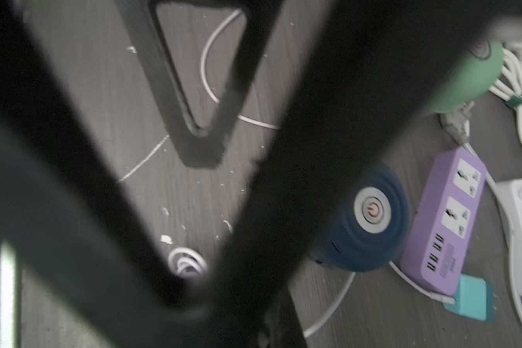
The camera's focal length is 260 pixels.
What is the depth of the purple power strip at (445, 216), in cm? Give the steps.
Real size ≈ 16.0 cm
Edge pixels: (424, 287), (466, 150)
Size in pixels = √((466 − 424)² + (287 − 150)²) = 143 px
Depth = focal length × real size ÷ size in pixels = 260 × 16.0 ÷ 143 = 29.1 cm
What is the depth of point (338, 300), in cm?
27.9
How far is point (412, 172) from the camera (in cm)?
33.3
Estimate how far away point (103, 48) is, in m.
0.277
